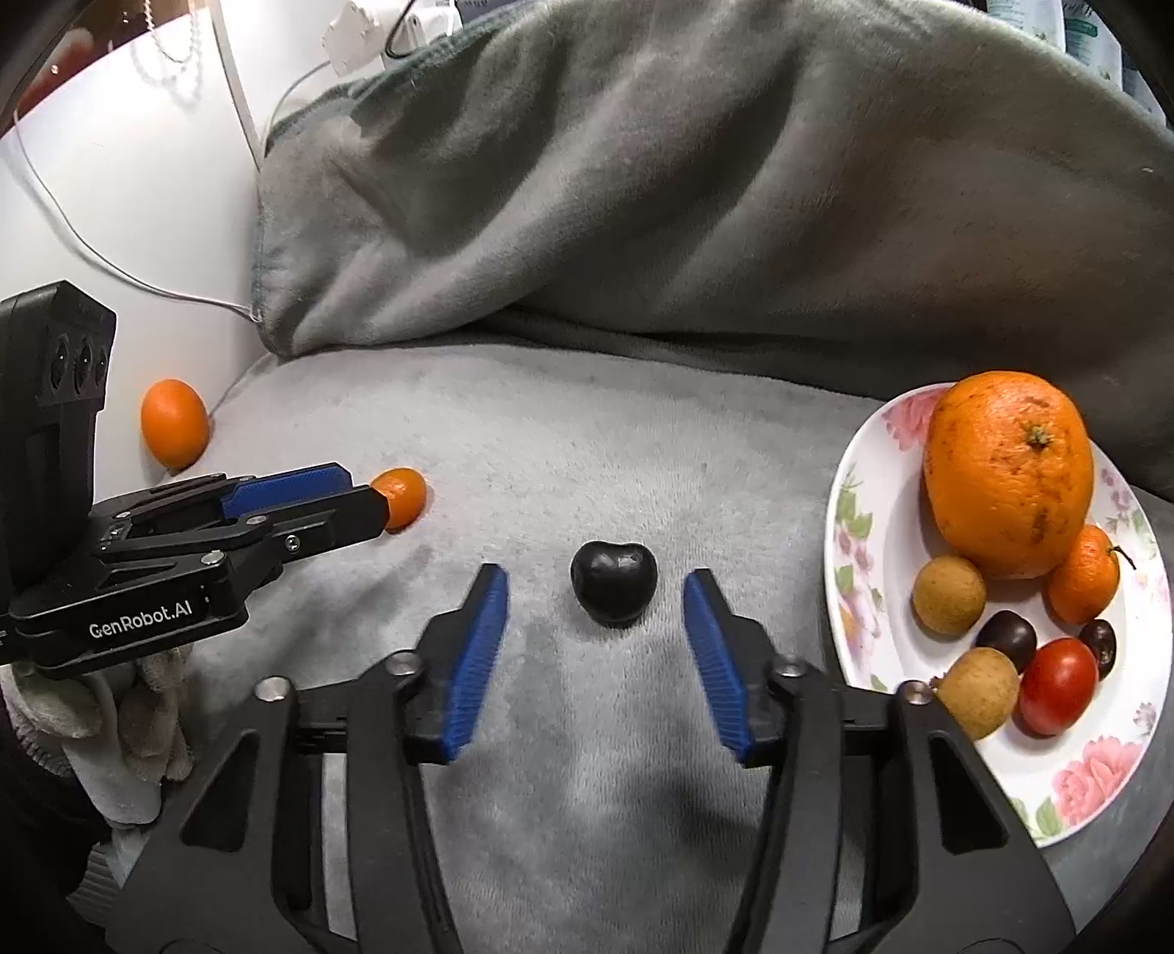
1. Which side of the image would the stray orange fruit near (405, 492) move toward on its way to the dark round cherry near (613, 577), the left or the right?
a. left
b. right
b.
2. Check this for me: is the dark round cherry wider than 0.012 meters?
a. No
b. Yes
b.
